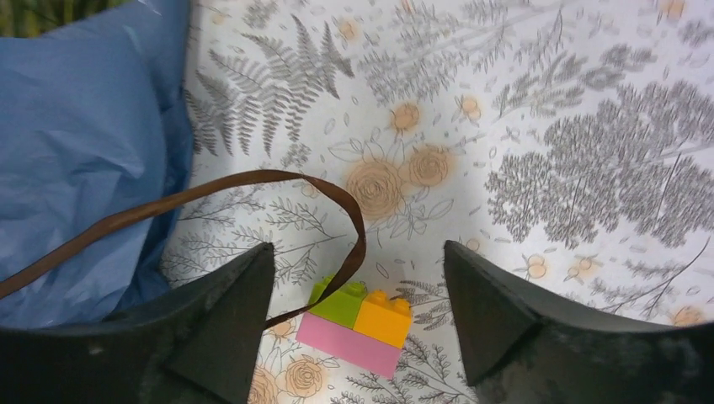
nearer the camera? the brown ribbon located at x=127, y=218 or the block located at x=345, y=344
brown ribbon
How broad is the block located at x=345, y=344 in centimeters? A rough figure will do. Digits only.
2
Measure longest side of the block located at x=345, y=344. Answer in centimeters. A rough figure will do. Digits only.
6
